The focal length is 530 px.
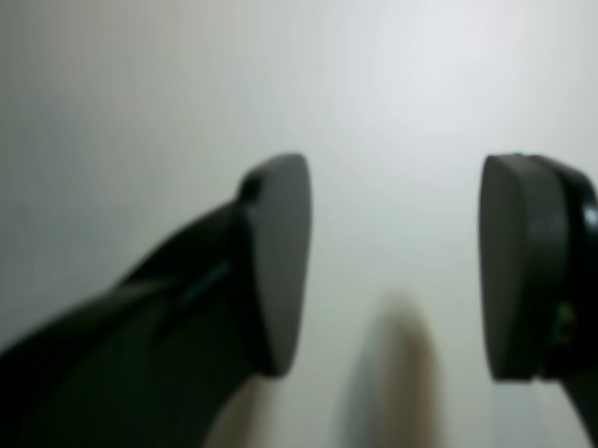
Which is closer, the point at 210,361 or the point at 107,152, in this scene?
the point at 210,361

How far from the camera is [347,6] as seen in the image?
180 mm

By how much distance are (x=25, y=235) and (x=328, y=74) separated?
10.6cm

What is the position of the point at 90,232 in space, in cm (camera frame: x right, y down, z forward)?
(-6.2, 0.3, 17.8)

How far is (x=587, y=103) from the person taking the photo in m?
0.16

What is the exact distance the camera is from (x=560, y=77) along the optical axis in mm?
166

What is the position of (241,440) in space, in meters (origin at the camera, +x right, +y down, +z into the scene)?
(-0.016, 0.064, 0.161)

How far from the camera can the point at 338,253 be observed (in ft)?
0.55

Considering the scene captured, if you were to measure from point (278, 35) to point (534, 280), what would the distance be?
13.3 centimetres

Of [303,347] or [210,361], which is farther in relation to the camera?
[303,347]

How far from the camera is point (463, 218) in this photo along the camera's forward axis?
6.42 inches

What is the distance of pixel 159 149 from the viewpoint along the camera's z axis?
179 millimetres

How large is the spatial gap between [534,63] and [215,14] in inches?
4.27

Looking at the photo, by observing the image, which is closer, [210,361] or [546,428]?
[210,361]

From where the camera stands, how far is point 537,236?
0.248 ft

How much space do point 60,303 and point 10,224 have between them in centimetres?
3.0

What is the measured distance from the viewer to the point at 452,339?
0.16m

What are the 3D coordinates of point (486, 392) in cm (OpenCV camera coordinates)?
(5.7, 5.2, 15.4)

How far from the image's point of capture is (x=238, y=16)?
0.18m

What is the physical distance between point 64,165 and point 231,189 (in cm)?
5.2

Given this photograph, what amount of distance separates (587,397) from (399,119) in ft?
0.37
